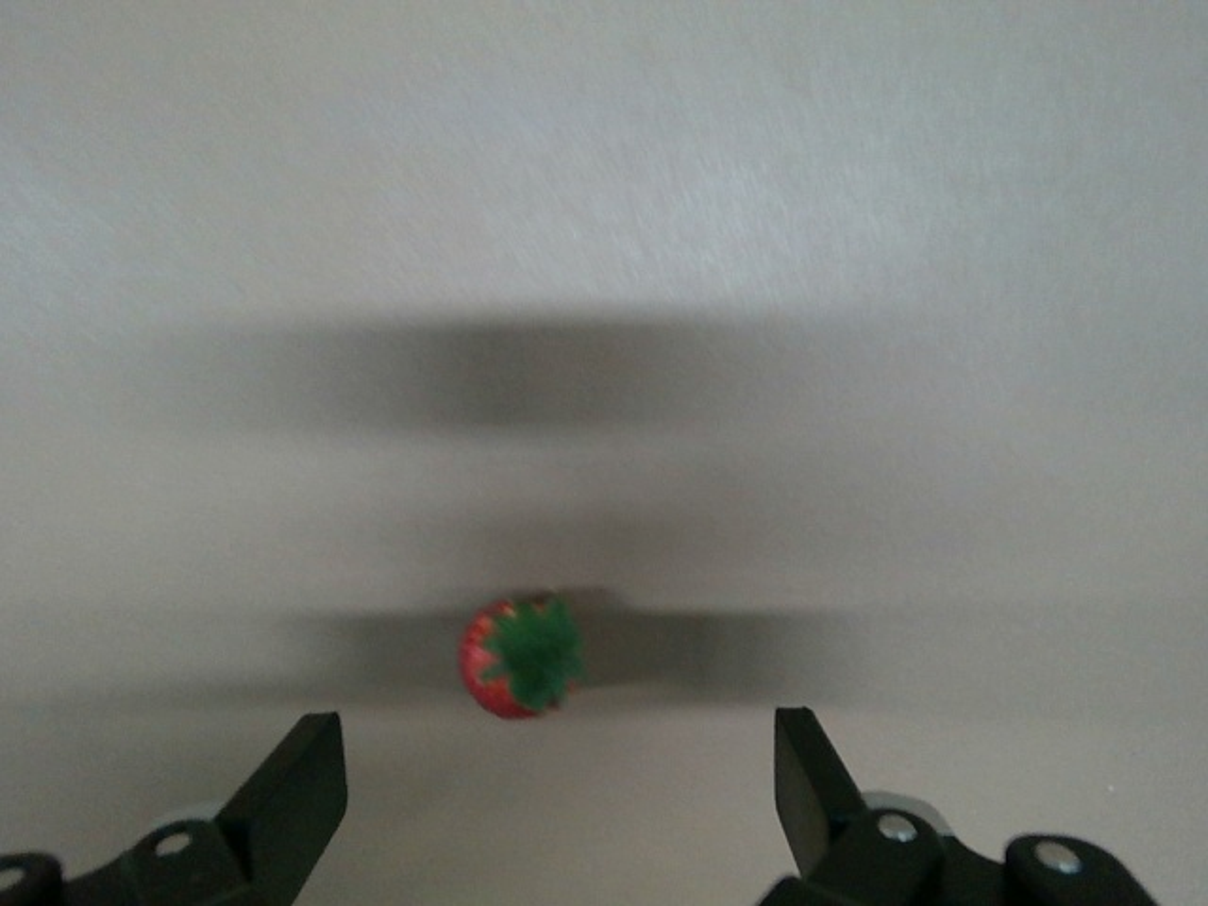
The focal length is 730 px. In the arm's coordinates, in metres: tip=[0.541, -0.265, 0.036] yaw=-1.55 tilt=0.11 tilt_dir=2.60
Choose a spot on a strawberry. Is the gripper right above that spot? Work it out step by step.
Strawberry: at (518, 655)
Going straight down, the gripper lands at: (574, 654)
Offset right in the picture ≈ -0.014 m
Offset up in the picture ≈ 0.003 m
Picture right, in the arm's axes = (cos(yaw), sin(yaw)) = (cos(-1.55), sin(-1.55)) = (0.021, -1.000)
Picture up, in the arm's axes = (-sin(yaw), cos(yaw)) = (1.000, 0.021)
Move = offset right × picture right + offset up × picture up = -0.014 × (0.021, -1.000) + 0.003 × (1.000, 0.021) = (0.003, 0.014) m
Goal = tip + move = (0.541, -0.265) + (0.003, 0.014) = (0.544, -0.251) m
Distance to move = √(0.003² + 0.014²) = 0.014 m
Lined up (within 0.02 m)? 0.014 < 0.02, so yes
